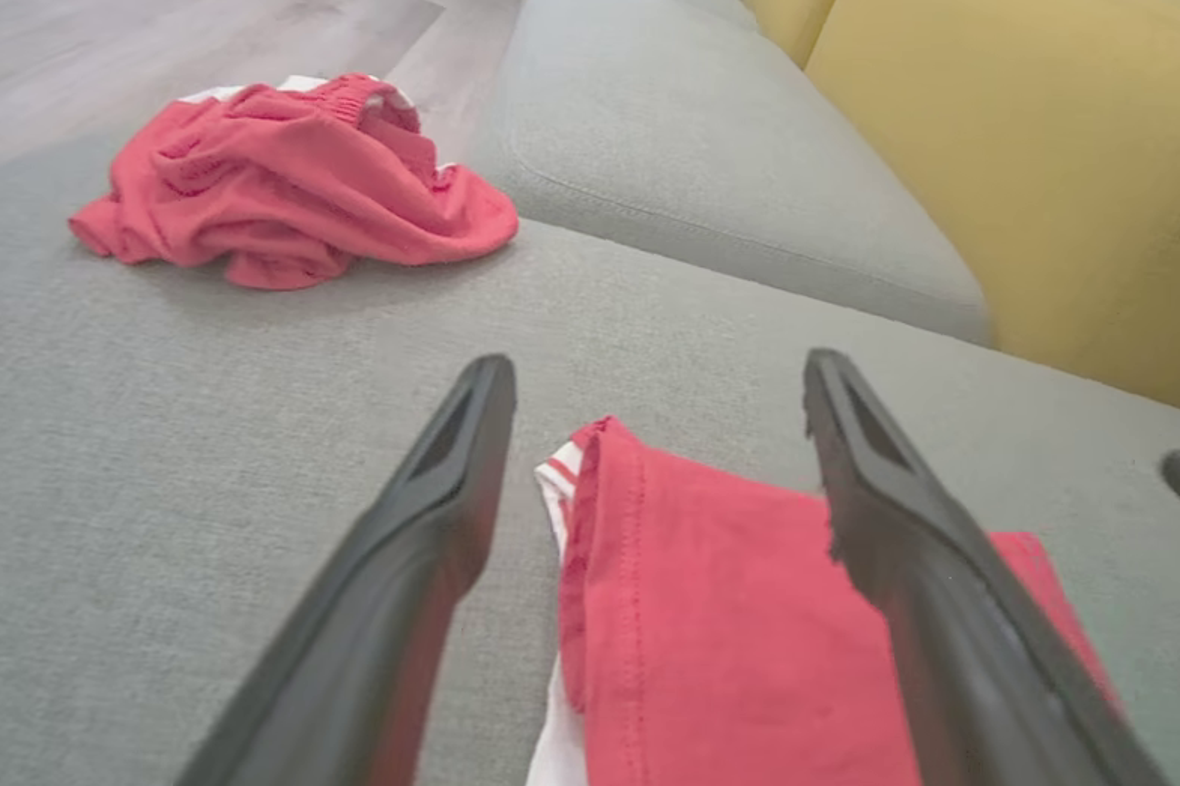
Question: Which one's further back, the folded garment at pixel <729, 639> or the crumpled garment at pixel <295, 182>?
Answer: crumpled garment

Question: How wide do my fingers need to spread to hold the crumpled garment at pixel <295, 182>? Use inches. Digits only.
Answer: 3.5

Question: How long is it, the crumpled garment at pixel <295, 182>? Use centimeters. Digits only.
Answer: 18.0

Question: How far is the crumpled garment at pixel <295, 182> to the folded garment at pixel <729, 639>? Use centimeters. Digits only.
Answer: 25.1

